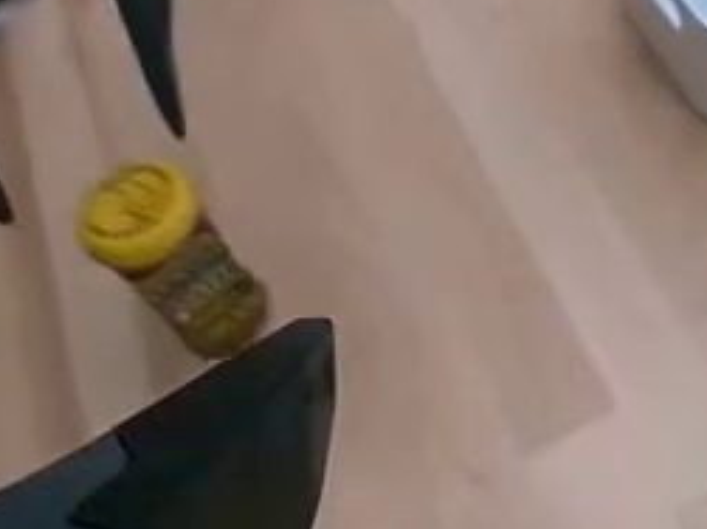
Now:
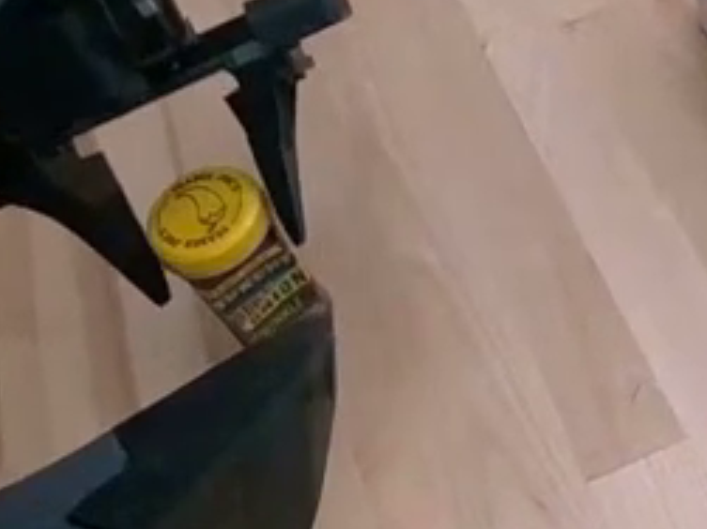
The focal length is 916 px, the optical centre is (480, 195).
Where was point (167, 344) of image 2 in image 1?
[107, 343]
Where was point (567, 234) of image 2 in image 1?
[498, 216]
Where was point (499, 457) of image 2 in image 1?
[437, 435]
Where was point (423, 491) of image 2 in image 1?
[363, 472]
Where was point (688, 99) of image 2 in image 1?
[613, 81]
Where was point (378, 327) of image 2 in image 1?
[315, 315]
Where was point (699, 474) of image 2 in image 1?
[631, 441]
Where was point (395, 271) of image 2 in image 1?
[331, 259]
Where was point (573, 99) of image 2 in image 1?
[501, 85]
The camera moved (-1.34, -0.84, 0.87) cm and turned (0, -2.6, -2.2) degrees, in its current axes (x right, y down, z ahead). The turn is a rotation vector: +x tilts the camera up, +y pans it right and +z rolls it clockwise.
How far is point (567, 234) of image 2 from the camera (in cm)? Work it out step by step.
Match in image 1: (498, 216)
Lens distortion: small
With the camera's turn undone = (498, 216) rotated by (0, 2.6, 2.2) degrees = (539, 218)
Disparity in x = 539 − 567 = -28 px
Pixels from centre = 539 − 480 = 59 px
Depth = (focal length × move right − pixels from centre × move ahead) ÷ disparity = (916 × (-1.34) − 59 × 0.87) ÷ (-28) = (-1227.44 − 51.33) ÷ (-28) = -1278.77 ÷ (-28) = 45.7 cm
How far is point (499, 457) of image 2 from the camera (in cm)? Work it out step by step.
Match in image 1: (437, 435)
Lens distortion: small
With the camera's turn undone = (437, 435) rotated by (0, 2.6, 2.2) degrees = (469, 434)
Disparity in x = 469 − 499 = -30 px
Pixels from centre = 469 − 480 = -11 px
Depth = (focal length × move right − pixels from centre × move ahead) ÷ disparity = (916 × (-1.34) − (-11) × 0.87) ÷ (-30) = (-1227.44 − (-9.57)) ÷ (-30) = -1217.87 ÷ (-30) = 40.6 cm
